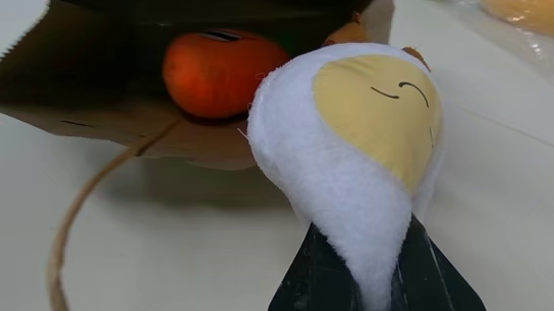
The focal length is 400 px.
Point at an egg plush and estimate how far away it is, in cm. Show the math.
Location: (214, 68)
Opposite edges: (226, 29), (226, 117)
Span in pixels = 117 - 29 = 88 px
True span ≈ 4.8 cm
Distance = focal length · true span / span in pixels = 400 · 4.8 / 88 = 21.8 cm
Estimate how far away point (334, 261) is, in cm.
6.6
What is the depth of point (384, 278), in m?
0.065
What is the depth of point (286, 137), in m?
0.087
